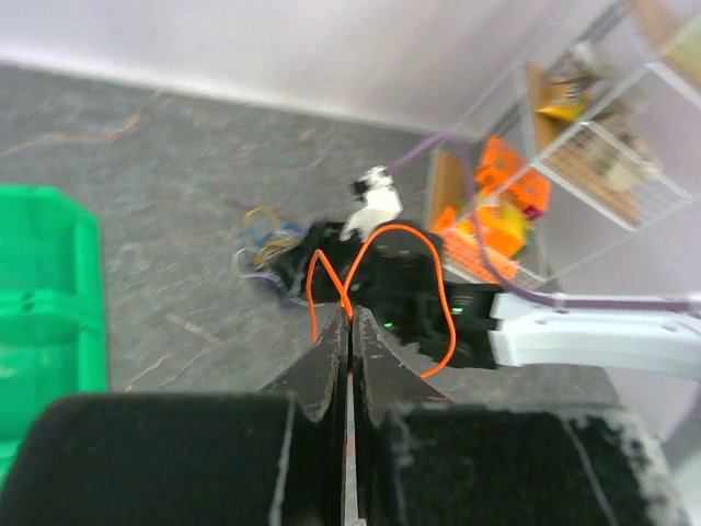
> Depth to the spot at (490,387), please. [centimetres] Answer in a sentence.
The range from the camera to the spot at (490,387) is 65 cm.
> I'm wondering how far the spot at (605,294) is from the spot at (490,387). [centimetres] Answer in a sentence.
The direct distance between the spot at (490,387) and the spot at (605,294) works out to 37 cm.
> I need to know: is the spot at (512,277) over 30 cm from the camera? True or false?
True
